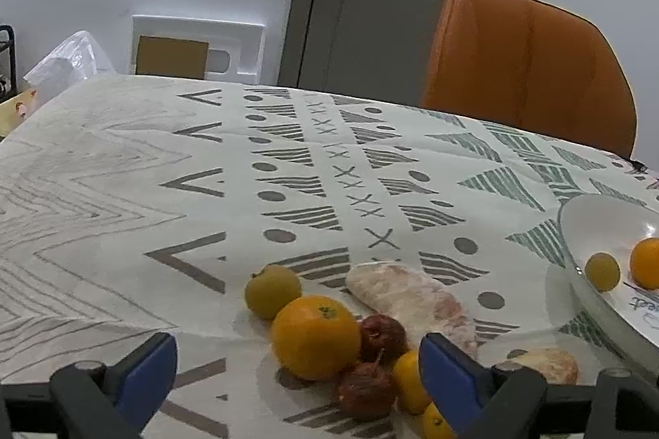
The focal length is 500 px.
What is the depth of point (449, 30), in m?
0.693
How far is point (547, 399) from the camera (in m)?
0.086
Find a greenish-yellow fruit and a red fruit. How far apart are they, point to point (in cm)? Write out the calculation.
Greenish-yellow fruit: pixel (273, 288), depth ≈ 23.5 cm
Red fruit: pixel (384, 342), depth ≈ 21.8 cm
Gap in the image plane ≈ 5.6 cm
Depth gap = 23.5 - 21.8 = 1.7 cm
Straight-line distance = √(gap in the image plane² + depth gap²) = √(5.6² + 1.7²) = 5.9 cm
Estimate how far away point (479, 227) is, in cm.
33.7
